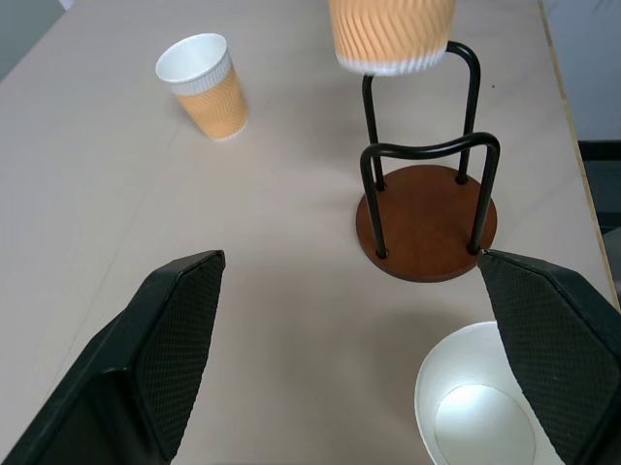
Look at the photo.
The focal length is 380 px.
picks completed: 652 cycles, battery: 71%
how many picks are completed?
652 cycles are completed.
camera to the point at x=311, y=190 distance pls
34.2 cm
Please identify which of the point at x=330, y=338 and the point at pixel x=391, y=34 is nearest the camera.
the point at pixel x=391, y=34
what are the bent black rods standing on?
They stand on a round reddish-brown base.
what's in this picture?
A pale tabletop with ribbed tan and white paper cups, a black wire stand on a round brown base, and a white round container partly behind one of the two dark gripper fingers.
